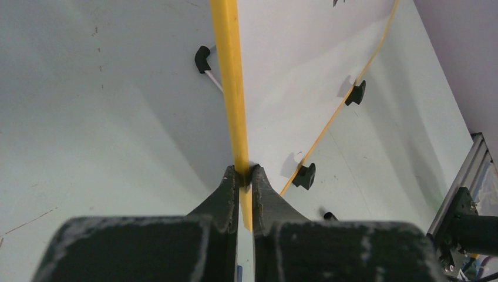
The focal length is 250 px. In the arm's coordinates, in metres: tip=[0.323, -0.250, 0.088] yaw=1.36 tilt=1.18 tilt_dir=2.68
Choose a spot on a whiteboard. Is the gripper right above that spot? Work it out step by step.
Whiteboard: at (310, 40)
Spot straight below the gripper: (198, 183)
Gap right in the image ≈ 0.011 m
Gap up in the image ≈ 0.066 m
Image right, in the arm's axes = (cos(yaw), sin(yaw)) = (cos(1.36), sin(1.36)) = (0.209, 0.978)
Image up, in the arm's axes = (-sin(yaw), cos(yaw)) = (-0.978, 0.209)
Move = gap right × image right + gap up × image up = 0.011 × (0.209, 0.978) + 0.066 × (-0.978, 0.209) = (-0.062, 0.025) m
Target = tip + move = (0.323, -0.250) + (-0.062, 0.025) = (0.261, -0.225) m
Distance to move = √((-0.062)² + 0.025²) = 0.067 m
Lined up (within 0.02 m)? 0.067 ≥ 0.02, so no
